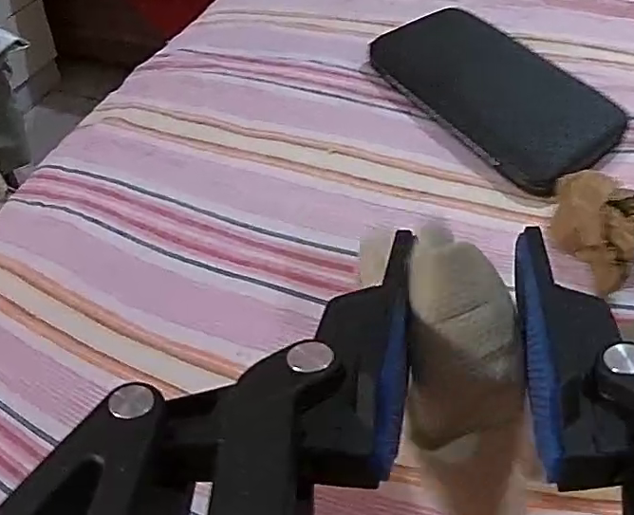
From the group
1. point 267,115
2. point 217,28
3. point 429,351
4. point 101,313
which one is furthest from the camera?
point 217,28

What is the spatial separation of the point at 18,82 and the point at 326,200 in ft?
4.263

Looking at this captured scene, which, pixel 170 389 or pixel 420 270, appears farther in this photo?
pixel 170 389

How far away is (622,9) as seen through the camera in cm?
34.0

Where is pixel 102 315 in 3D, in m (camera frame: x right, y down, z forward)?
(-0.096, 0.030, 0.249)

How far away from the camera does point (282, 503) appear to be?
0.203ft

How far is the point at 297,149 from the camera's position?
30.8 centimetres

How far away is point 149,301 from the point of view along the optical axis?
253mm

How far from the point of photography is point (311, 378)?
81 millimetres

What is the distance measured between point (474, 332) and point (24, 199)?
0.288 meters

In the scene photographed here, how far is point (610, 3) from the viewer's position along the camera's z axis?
0.343 metres

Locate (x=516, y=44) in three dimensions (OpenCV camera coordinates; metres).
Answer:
(0.119, -0.128, 0.322)

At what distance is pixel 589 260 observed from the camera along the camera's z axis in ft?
0.745

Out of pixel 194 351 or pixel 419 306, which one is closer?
pixel 419 306

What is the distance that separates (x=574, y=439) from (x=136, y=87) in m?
0.359

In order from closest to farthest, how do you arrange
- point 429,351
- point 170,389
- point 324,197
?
point 429,351
point 170,389
point 324,197

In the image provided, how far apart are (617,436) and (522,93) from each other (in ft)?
0.878

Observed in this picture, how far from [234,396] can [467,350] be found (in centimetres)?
4.2

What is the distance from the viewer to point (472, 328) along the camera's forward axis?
3.93 inches

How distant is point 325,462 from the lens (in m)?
0.074

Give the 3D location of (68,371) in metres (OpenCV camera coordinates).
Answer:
(-0.106, 0.053, 0.231)

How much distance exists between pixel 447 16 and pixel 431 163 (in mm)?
122

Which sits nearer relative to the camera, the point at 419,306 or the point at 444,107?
the point at 419,306
